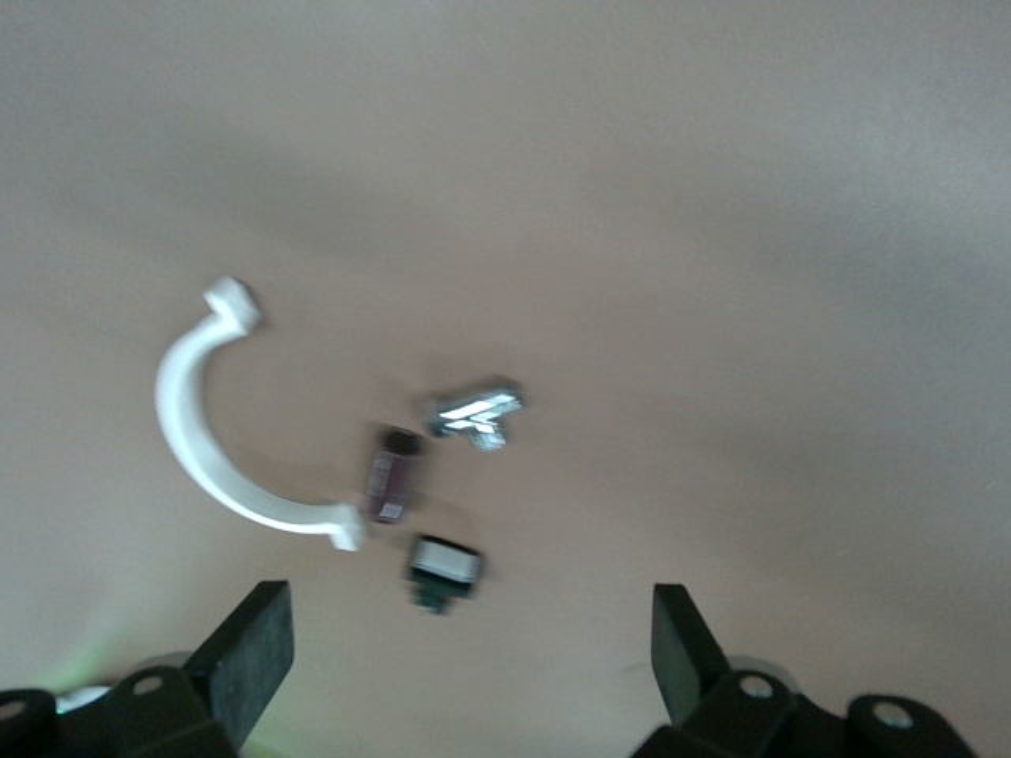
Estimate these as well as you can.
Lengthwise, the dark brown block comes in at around 2.5 in.
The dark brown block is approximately 1.2 in in width.
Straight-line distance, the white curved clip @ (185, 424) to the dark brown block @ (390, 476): 5.8 in.
